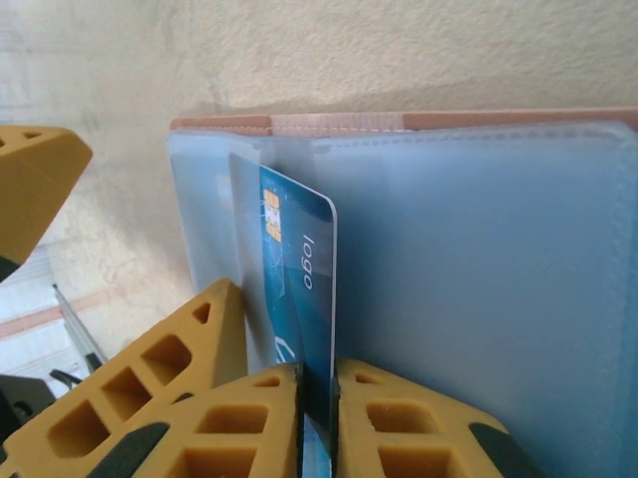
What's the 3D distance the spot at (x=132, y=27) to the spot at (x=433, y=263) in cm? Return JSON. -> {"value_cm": 15.3}
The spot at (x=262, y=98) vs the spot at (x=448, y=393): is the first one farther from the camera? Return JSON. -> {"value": true}
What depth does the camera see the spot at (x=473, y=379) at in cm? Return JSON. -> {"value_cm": 7.0}
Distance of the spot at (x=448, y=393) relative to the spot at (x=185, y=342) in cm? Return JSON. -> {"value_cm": 6.5}
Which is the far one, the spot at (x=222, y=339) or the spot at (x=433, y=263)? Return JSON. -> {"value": "spot at (x=222, y=339)"}
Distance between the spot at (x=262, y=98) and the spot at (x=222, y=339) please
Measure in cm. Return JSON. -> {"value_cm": 6.5}
